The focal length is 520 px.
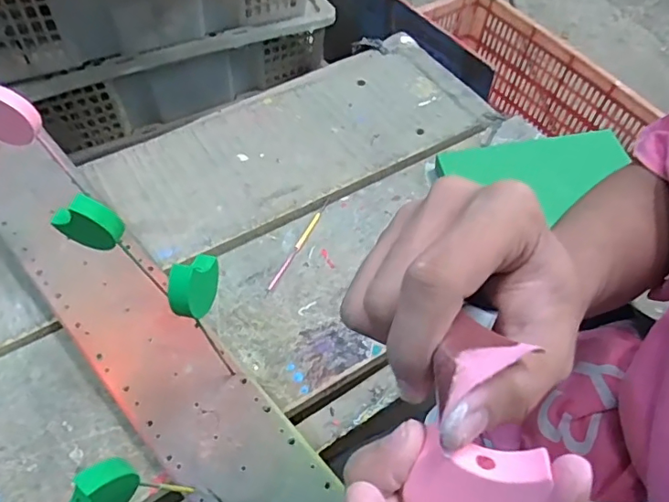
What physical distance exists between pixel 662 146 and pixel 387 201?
0.888 ft

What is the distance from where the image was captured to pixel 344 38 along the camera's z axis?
888mm

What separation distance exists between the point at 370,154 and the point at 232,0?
1.159ft

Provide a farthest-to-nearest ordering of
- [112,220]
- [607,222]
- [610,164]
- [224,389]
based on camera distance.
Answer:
[610,164], [224,389], [112,220], [607,222]

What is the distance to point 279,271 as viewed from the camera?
506 millimetres

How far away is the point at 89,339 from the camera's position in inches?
17.68

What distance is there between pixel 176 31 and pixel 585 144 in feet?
1.840

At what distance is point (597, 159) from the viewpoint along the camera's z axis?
0.547m

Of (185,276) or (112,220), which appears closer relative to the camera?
(185,276)

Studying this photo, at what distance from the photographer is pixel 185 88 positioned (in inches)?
32.77

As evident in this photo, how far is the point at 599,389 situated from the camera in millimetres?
368

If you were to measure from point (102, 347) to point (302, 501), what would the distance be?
206mm

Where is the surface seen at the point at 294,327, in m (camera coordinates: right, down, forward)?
(-0.034, 0.069, 0.467)

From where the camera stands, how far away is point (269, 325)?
47.1cm

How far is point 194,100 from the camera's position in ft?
2.798

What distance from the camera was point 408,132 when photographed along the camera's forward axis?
0.612 meters

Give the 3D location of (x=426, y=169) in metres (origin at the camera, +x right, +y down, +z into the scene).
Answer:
(0.103, -0.088, 0.578)

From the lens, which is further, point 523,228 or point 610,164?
point 610,164

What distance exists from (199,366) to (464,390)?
0.334 meters

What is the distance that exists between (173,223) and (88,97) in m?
0.332

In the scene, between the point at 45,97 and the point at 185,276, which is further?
the point at 45,97

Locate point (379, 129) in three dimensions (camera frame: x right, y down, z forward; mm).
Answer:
(55, -139, 617)

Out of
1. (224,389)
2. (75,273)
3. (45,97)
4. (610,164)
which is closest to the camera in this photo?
(224,389)
